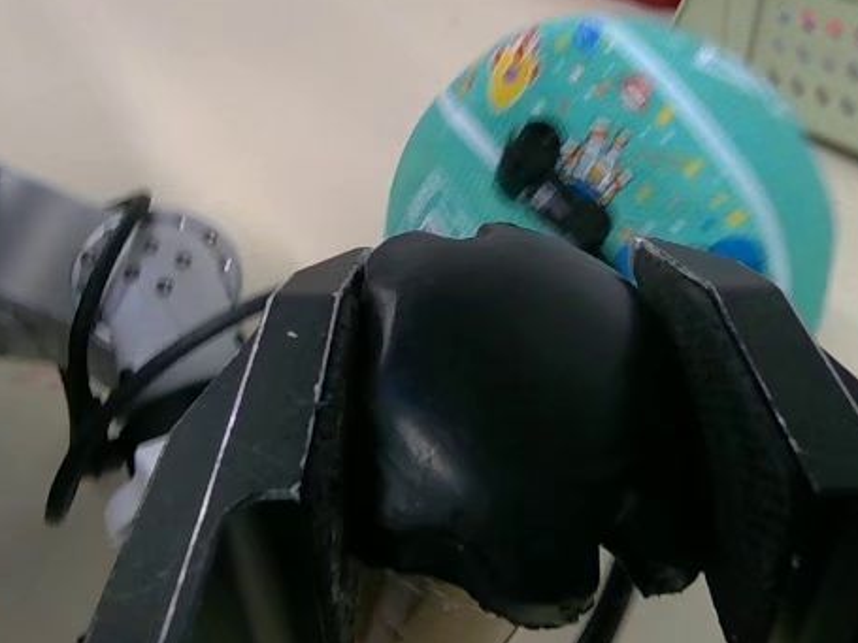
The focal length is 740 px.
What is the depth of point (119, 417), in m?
0.226
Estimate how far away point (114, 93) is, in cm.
48.1
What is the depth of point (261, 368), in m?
0.065
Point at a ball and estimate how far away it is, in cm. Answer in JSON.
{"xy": [632, 144], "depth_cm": 23.3}
